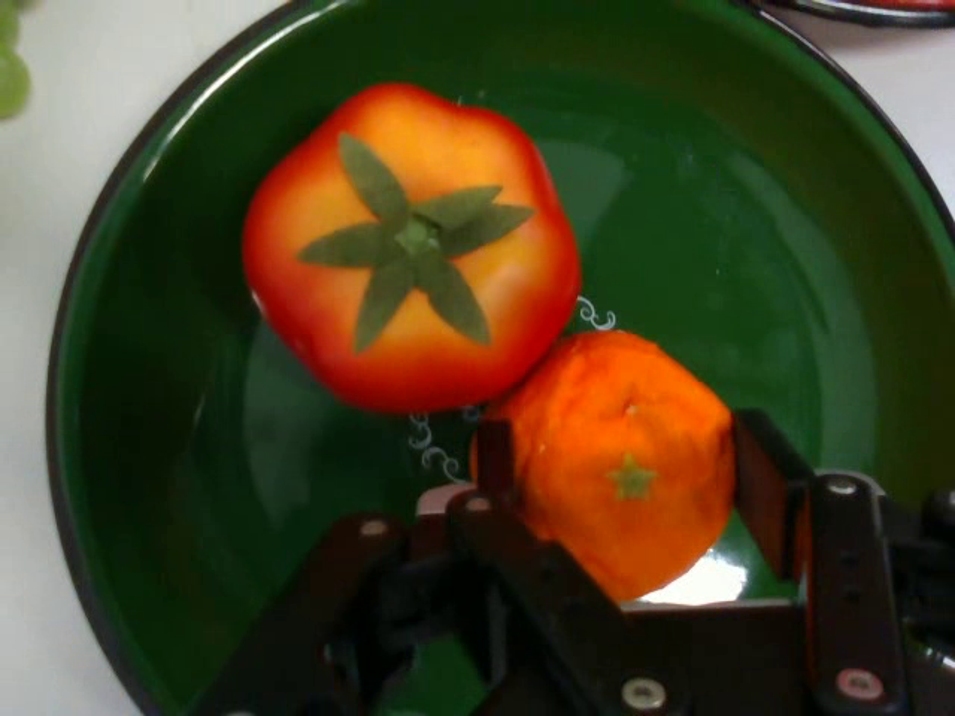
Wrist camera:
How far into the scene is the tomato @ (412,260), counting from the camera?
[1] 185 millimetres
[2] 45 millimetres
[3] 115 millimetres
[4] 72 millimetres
[1]

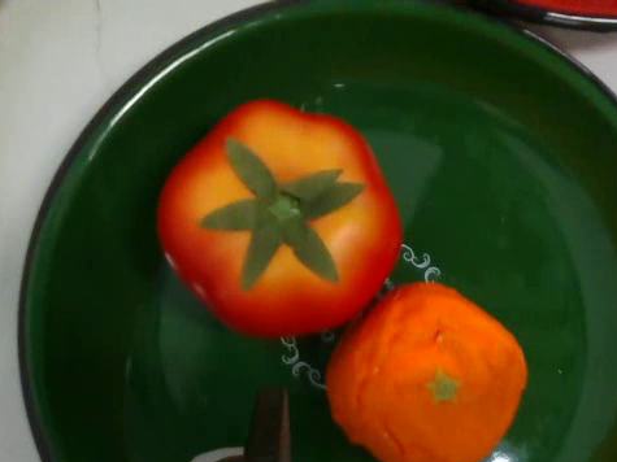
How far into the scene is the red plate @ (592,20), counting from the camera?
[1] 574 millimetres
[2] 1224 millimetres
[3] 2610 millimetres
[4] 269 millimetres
[4]

